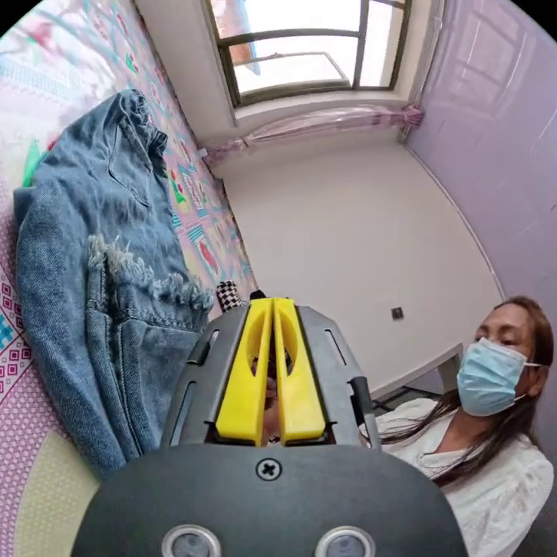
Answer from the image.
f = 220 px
What's the camera's distance to the spot at pixel (399, 239)?
A: 94 cm
B: 171 cm
B
how far between the spot at pixel (430, 227) and the spot at pixel (399, 239)
A: 81 cm
B: 161 cm
C: 41 cm
C
What's the z-distance of the spot at pixel (340, 248) from the camera?
A: 46 cm
B: 333 cm
C: 172 cm
D: 89 cm
C
The spot at pixel (294, 250) is less than 70 cm from camera, true?
A: No
B: Yes
A
Give me the range from the camera to the spot at pixel (192, 378).
A: 15 cm
B: 7 cm
B
camera to the spot at pixel (407, 186) distance pls
A: 811 cm
B: 190 cm
C: 393 cm
B
For this image, determine the depth of the spot at pixel (141, 150).
A: 33 cm
B: 22 cm
A
For the log: distance between the spot at pixel (141, 150) and the spot at pixel (407, 186)?
A: 397 cm
B: 235 cm
B
